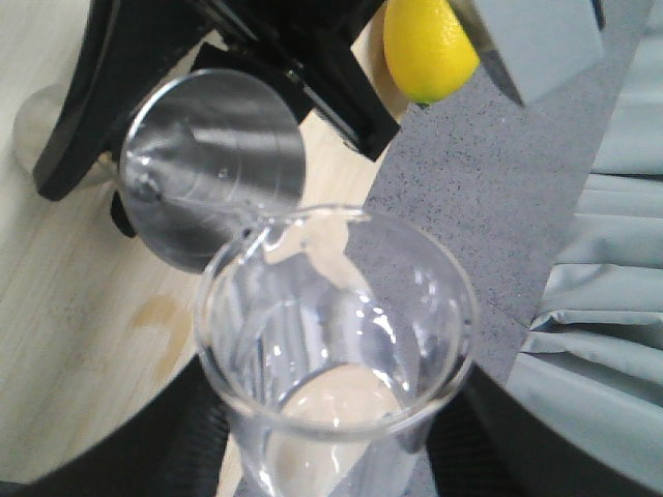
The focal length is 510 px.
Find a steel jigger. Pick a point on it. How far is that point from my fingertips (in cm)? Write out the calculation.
Where the fingertips would meet: pixel (338, 375), depth ≈ 11.7 cm
Steel jigger: pixel (212, 165), depth ≈ 13.6 cm
Forward = object depth - fingertip depth = 13.6 - 11.7 = 1.9 cm
Right of the fingertips ≈ -3.4 cm
Down from the fingertips ≈ -5.1 cm
Distance = √(forward² + right² + down²) = √(1.9² + (-3.4)² + (-5.1)²) = 6.4 cm
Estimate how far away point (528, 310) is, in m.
0.58
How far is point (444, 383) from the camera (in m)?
0.09
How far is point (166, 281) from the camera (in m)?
0.27
